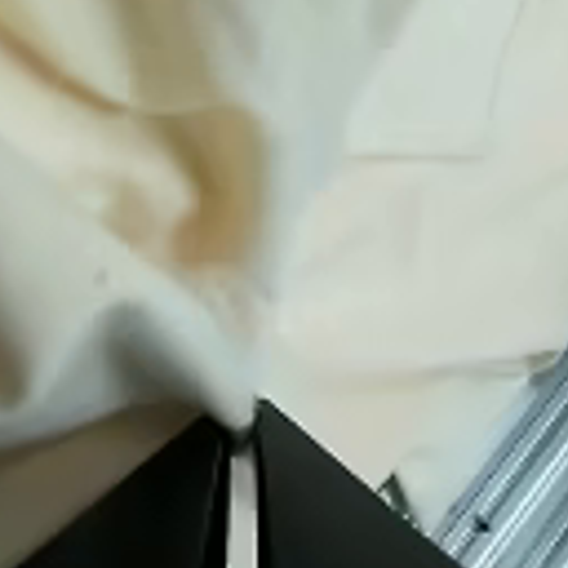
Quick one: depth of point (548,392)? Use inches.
19.8 in
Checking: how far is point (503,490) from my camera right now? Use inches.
19.8 in
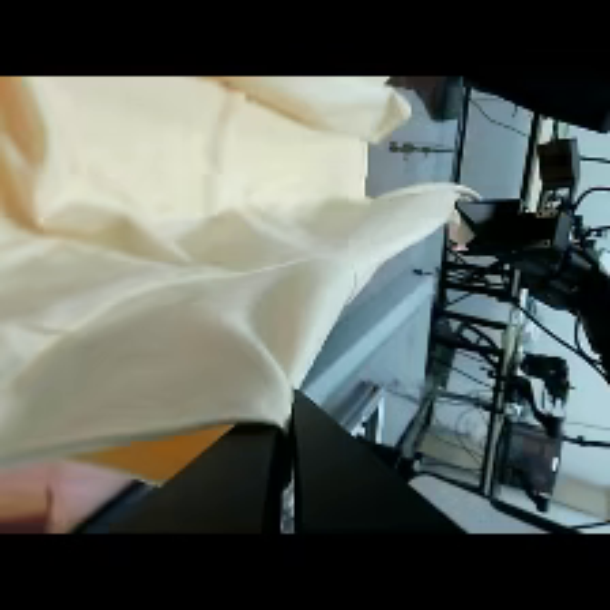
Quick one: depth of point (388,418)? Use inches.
41.8 in
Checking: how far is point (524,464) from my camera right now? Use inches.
112.0 in
